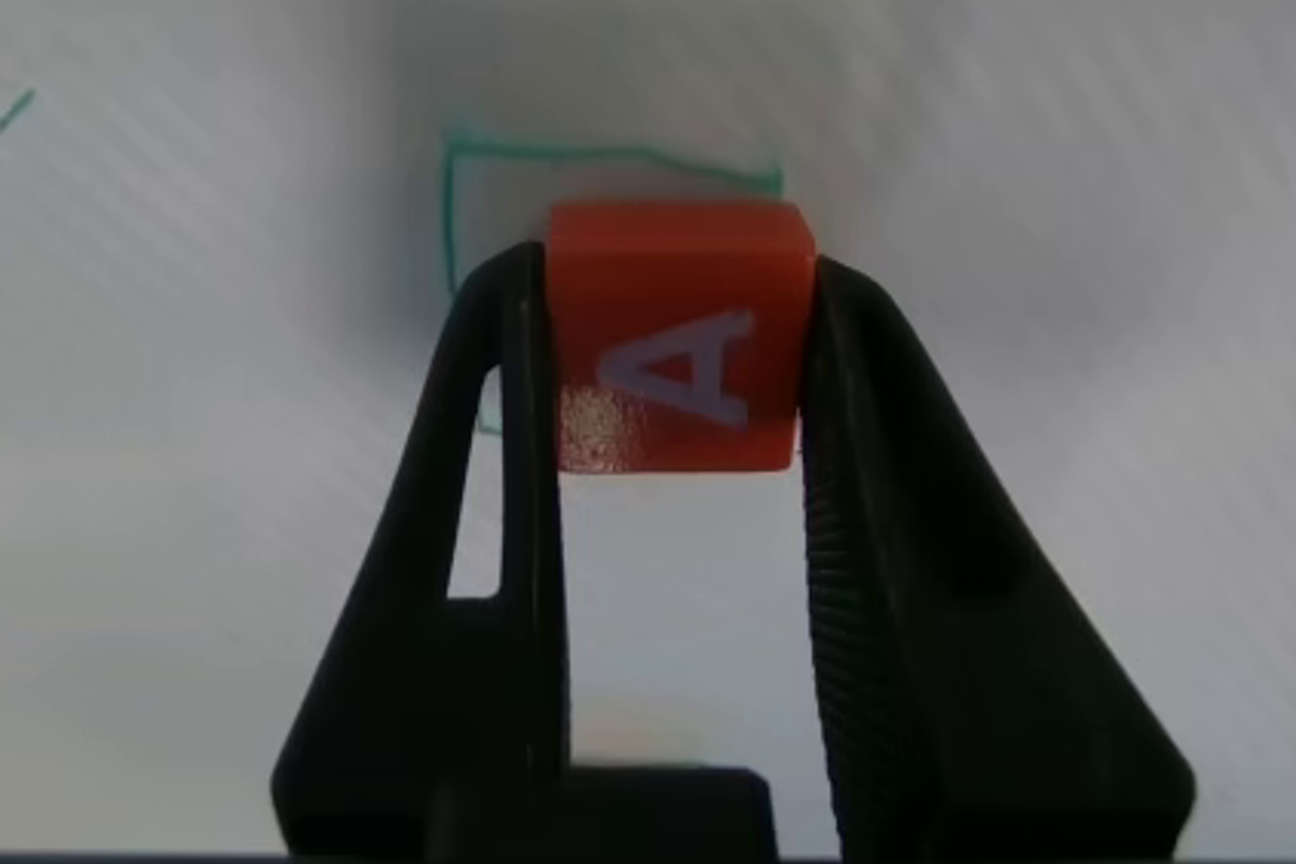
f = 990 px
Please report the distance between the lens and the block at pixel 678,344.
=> The range from the camera to the block at pixel 678,344 is 0.11 metres.
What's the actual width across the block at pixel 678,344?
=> The breadth of the block at pixel 678,344 is about 0.03 metres.
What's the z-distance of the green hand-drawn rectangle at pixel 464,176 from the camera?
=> The range from the camera to the green hand-drawn rectangle at pixel 464,176 is 0.12 metres.
